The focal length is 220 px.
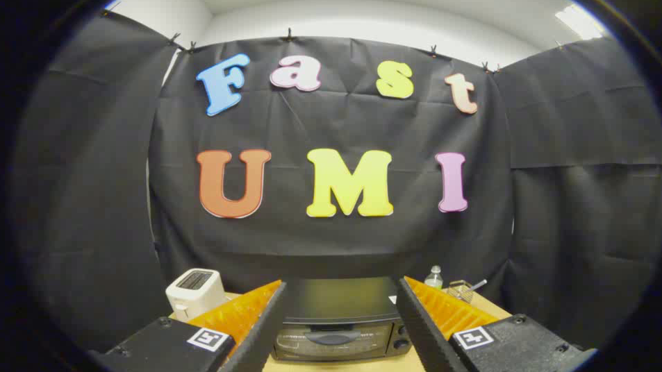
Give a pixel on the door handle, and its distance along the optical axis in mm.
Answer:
[331,337], 325 mm

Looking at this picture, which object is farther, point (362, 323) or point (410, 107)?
point (410, 107)

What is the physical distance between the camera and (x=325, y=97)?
3.066 ft

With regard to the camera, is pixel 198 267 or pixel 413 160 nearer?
pixel 198 267

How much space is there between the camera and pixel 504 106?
96.3 centimetres

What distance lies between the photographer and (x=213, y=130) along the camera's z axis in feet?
2.763

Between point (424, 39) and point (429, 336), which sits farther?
point (424, 39)

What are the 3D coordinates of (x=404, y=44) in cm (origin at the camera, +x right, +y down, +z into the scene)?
(42.1, -99.1, 102.1)

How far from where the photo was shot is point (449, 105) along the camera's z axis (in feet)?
3.223

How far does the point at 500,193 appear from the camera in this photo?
3.006ft

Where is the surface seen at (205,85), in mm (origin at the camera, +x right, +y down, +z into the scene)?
(-617, -569, 852)

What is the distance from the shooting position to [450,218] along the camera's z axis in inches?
35.01

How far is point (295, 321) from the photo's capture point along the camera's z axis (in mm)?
354

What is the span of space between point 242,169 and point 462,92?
1218mm

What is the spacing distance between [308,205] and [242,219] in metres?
0.266

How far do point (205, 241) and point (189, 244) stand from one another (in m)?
0.081

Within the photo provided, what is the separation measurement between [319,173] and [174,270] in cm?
81.0

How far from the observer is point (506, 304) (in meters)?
0.786
